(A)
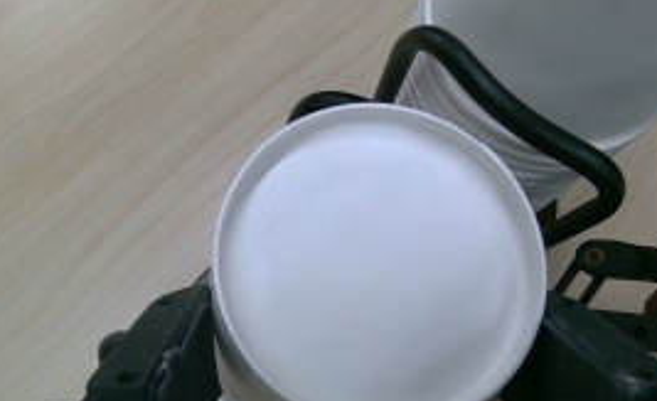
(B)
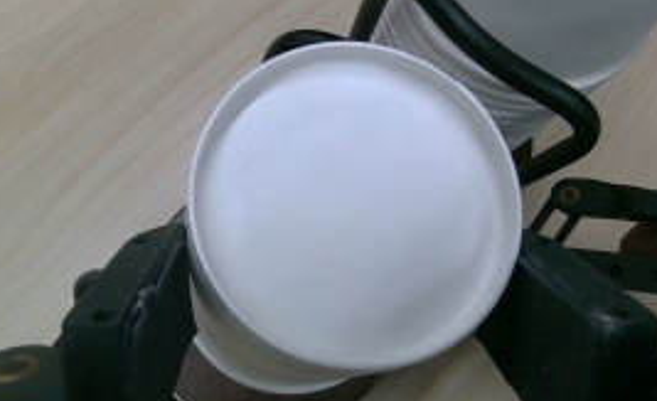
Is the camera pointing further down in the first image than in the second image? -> no
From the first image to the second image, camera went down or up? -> down
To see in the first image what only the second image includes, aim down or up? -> down
